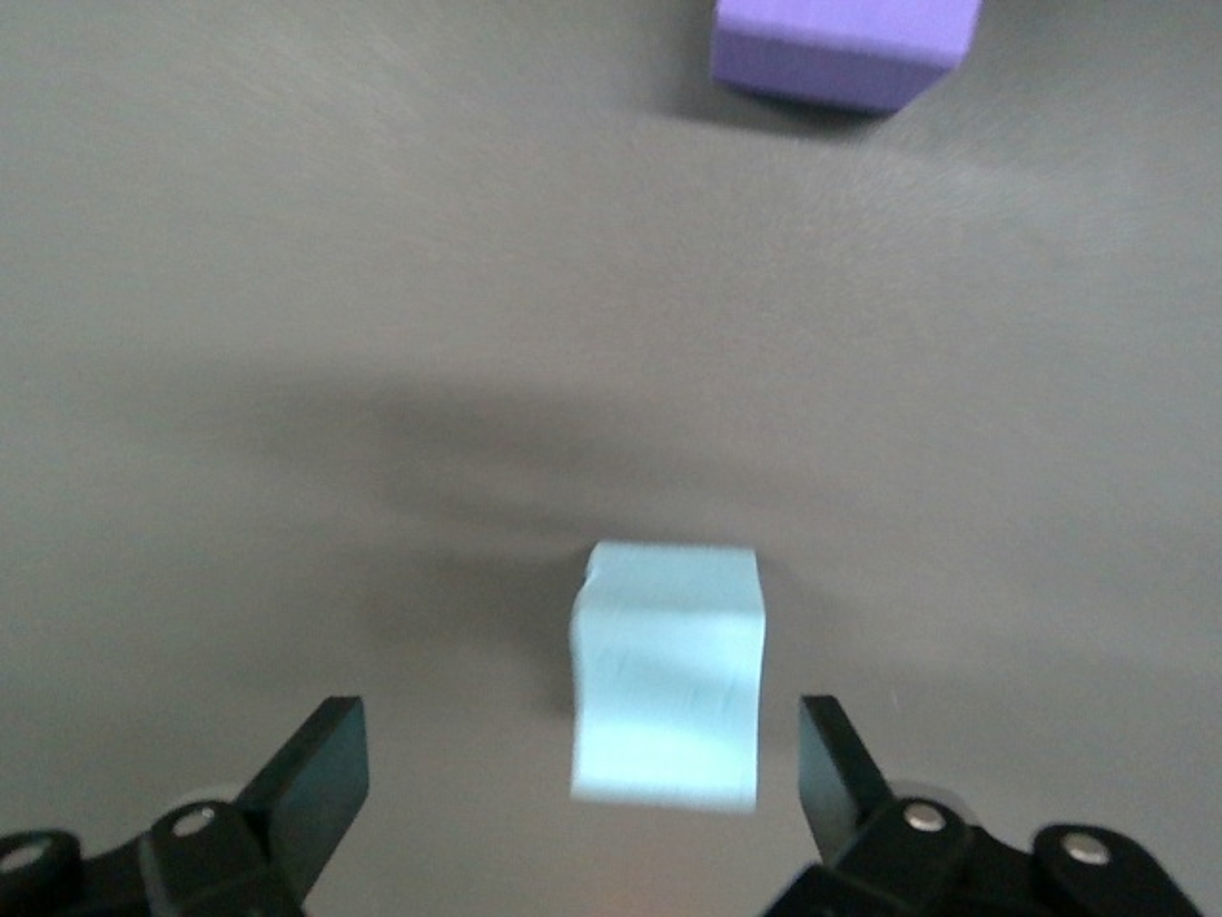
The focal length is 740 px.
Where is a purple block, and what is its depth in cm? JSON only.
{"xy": [867, 56], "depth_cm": 19.2}
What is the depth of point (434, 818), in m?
0.307
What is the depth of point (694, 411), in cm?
25.9
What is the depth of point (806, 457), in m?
0.259
